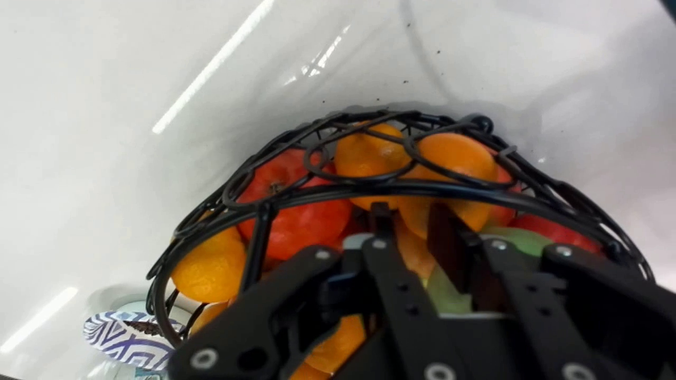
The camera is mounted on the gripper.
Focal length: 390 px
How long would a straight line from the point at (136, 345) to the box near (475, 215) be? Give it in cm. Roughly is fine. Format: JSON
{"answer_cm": null}
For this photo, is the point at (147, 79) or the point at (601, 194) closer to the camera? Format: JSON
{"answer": "point at (147, 79)"}
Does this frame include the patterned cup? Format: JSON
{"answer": true}
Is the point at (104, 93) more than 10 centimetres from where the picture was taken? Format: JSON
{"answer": true}
